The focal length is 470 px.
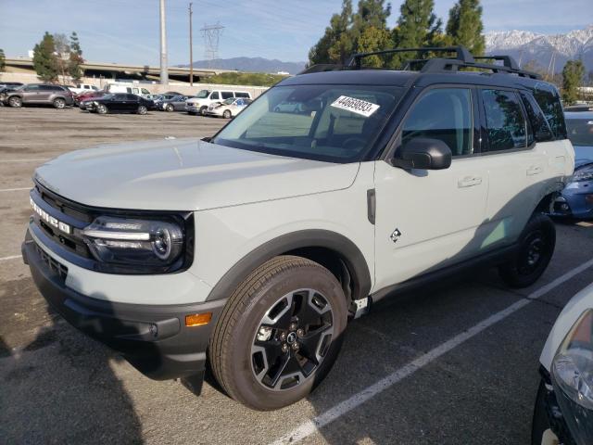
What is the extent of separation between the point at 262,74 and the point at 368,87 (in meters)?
76.1

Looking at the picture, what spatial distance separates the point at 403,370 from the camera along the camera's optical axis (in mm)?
3080

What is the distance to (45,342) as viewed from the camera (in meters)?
3.24

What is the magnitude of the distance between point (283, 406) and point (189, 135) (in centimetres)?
1678

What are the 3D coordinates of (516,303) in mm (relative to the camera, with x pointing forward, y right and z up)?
(4227, 1960, -722)

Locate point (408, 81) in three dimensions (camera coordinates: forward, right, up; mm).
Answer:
(3141, 739, 935)

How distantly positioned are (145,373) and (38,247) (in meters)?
1.03

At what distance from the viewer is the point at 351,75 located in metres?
3.49

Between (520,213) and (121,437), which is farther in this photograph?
(520,213)

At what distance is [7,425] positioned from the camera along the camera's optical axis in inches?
96.3

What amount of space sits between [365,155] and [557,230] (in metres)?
5.23

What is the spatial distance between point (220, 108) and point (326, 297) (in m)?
30.7

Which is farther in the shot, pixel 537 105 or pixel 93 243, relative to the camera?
pixel 537 105

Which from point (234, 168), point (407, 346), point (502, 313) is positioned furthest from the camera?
point (502, 313)

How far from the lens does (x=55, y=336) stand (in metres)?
3.32

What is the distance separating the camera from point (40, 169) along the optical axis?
9.59 ft

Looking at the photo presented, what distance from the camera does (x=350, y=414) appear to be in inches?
104

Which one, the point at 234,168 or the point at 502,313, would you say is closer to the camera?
the point at 234,168

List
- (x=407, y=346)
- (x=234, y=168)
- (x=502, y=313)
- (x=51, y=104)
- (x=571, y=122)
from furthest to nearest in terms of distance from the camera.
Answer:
(x=51, y=104) > (x=571, y=122) > (x=502, y=313) > (x=407, y=346) > (x=234, y=168)

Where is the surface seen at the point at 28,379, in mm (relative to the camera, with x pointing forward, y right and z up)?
(2830, -1600, -937)

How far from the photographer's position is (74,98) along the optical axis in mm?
34656

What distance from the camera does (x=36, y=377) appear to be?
2852mm

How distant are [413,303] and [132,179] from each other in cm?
268
